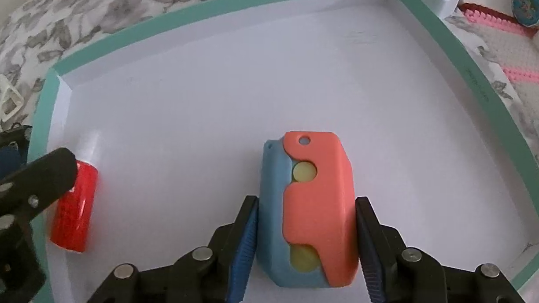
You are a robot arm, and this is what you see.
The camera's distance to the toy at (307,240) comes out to four inches.
